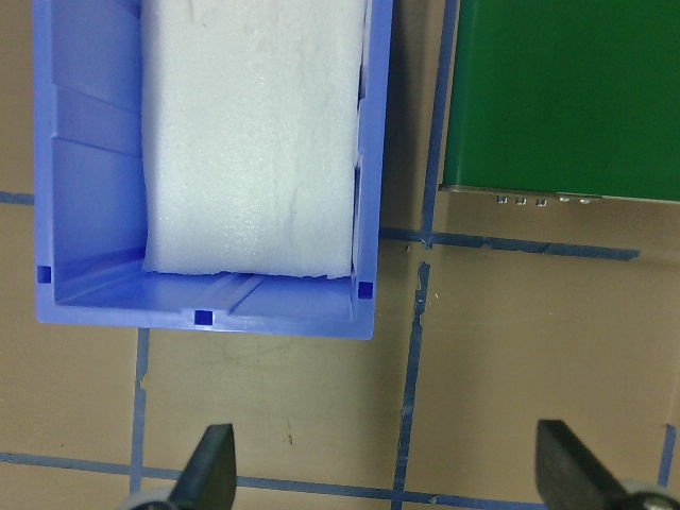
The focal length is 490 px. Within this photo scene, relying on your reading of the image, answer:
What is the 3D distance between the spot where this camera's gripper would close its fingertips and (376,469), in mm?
314

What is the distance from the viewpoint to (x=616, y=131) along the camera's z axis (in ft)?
1.114

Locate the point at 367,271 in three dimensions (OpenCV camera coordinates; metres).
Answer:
(0.014, 0.008, 0.285)

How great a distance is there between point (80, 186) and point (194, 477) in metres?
0.252

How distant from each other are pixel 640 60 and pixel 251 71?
27.6cm

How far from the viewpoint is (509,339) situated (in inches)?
16.90

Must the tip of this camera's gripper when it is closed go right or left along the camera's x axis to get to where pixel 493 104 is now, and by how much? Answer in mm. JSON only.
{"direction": "right", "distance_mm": 91}

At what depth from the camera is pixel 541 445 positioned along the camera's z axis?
0.140 m

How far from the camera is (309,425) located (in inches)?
17.29

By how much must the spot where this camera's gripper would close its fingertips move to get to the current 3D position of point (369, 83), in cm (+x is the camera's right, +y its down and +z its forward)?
(0.2, -15.4, 11.3)

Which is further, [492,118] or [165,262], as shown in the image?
[165,262]

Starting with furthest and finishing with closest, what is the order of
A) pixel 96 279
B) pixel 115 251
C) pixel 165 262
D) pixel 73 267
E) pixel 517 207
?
pixel 517 207
pixel 165 262
pixel 115 251
pixel 96 279
pixel 73 267

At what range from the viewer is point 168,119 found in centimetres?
37.8

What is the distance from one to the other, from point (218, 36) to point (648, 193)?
1.090ft

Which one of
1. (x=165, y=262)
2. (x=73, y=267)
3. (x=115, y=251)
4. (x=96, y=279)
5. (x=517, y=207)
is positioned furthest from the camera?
(x=517, y=207)

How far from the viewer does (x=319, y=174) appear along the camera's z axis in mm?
382

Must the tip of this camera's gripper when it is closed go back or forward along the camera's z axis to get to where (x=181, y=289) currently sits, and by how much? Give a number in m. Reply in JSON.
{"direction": "forward", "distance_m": 0.184}

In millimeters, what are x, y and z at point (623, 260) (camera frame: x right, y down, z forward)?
(240, 3, 421)

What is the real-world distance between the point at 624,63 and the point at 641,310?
211 mm

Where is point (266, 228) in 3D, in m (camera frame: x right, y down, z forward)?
(-0.060, -0.022, 0.386)

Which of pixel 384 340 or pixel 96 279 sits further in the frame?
pixel 384 340

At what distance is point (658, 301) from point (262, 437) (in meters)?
0.366

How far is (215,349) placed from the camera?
432mm

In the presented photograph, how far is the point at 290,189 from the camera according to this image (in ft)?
1.256

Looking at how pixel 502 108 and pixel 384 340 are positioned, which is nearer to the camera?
pixel 502 108

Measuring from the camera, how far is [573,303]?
425mm

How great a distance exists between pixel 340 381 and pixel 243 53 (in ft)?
0.922
